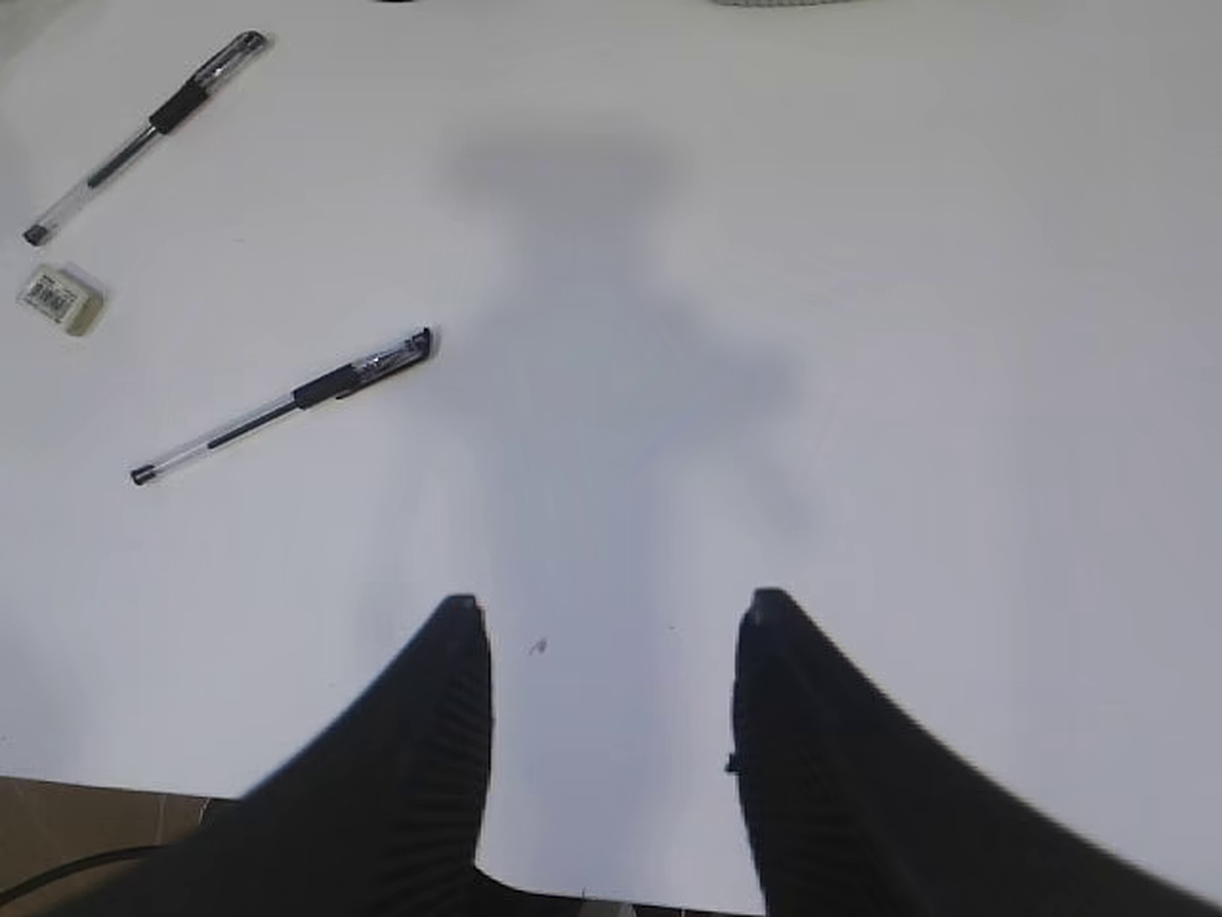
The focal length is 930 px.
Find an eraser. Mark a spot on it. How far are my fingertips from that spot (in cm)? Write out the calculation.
Where the fingertips would meet: at (605, 619), depth ≈ 12.1 cm
Eraser: at (60, 298), depth ≈ 44.5 cm
Forward = object depth - fingertip depth = 44.5 - 12.1 = 32.4 cm
Right of the fingertips ≈ -26.0 cm
Down from the fingertips ≈ -8.3 cm
Straight-line distance = √(forward² + right² + down²) = √(32.4² + (-26.0)² + (-8.3)²) = 42.4 cm
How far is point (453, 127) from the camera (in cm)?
44.8
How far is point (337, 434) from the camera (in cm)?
42.9
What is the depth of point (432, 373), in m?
0.428
